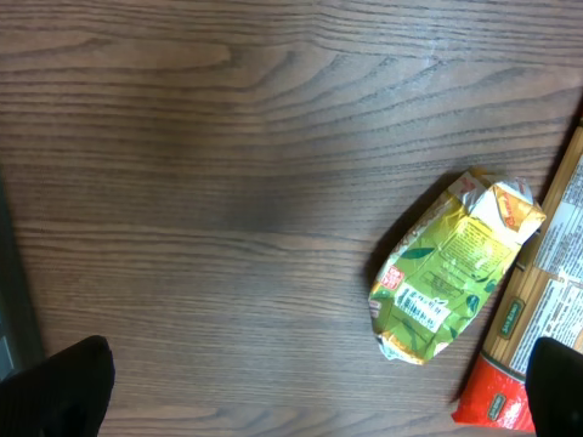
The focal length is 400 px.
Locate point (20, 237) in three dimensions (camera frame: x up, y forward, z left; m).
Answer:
(-0.014, 0.299, 0.199)

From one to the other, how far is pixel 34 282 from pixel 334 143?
0.250 meters

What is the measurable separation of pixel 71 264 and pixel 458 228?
277mm

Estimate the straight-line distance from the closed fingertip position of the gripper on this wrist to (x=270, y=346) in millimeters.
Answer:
236

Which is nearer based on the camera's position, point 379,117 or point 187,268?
point 379,117

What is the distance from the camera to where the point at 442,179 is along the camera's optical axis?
267 millimetres

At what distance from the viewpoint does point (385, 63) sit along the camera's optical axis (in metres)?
0.246

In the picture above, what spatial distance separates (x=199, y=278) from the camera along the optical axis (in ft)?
0.992

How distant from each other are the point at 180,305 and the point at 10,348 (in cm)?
11.5

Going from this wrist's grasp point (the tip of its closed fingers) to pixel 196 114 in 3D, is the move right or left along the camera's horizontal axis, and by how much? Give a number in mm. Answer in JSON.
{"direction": "left", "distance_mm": 67}

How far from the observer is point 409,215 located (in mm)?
277

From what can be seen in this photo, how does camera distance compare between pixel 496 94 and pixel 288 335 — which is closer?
pixel 496 94

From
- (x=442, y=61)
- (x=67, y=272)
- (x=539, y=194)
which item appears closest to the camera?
(x=442, y=61)

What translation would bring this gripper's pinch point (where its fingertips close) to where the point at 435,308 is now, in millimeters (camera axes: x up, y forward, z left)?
(-25, 156, -89)

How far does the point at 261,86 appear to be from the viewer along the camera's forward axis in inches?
10.04

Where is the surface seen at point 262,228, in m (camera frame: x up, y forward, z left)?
(-0.007, 0.287, 0.020)

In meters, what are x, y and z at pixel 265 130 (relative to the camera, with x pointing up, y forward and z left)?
(0.058, 0.264, 0.017)

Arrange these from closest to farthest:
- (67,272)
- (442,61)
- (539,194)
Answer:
(442,61), (539,194), (67,272)

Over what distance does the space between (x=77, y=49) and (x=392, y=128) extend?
0.207m

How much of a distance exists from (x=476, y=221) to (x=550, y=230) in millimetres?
67

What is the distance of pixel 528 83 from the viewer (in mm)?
244

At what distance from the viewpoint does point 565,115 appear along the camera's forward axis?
0.817 feet

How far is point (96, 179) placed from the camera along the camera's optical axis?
281mm

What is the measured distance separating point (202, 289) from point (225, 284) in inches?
0.73

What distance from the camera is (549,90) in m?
0.245

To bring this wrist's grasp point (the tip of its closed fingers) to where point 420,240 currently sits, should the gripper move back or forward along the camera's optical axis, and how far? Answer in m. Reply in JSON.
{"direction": "forward", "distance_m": 0.154}

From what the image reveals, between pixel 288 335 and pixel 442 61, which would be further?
pixel 288 335
